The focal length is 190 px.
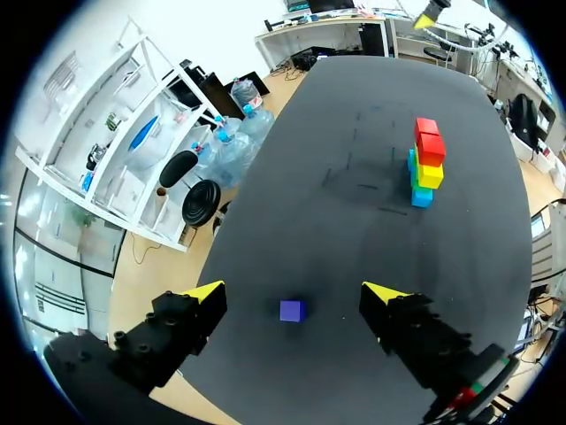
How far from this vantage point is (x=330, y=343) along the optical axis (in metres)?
0.224

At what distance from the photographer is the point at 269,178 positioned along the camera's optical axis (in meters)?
0.379

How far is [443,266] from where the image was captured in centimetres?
20.5

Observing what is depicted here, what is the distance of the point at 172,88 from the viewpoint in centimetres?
117.2

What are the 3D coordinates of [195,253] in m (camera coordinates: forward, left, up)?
(1.380, 0.797, -0.309)

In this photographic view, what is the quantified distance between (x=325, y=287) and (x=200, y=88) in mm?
1771

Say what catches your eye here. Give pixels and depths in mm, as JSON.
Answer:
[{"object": "purple cube", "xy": [293, 310], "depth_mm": 237}]

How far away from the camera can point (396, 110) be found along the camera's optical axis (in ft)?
1.119

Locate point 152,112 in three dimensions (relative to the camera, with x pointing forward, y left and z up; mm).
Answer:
(1117, 1243, 922)

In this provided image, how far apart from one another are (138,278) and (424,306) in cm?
251.8

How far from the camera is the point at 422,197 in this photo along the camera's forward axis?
0.231 metres

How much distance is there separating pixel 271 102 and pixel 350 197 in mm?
1971

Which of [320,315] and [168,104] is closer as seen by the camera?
[320,315]

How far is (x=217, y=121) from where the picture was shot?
118.8 centimetres

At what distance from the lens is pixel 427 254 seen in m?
0.223

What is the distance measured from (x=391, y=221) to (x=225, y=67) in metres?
2.380

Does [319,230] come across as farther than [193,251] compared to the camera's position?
No

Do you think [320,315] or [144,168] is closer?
[320,315]
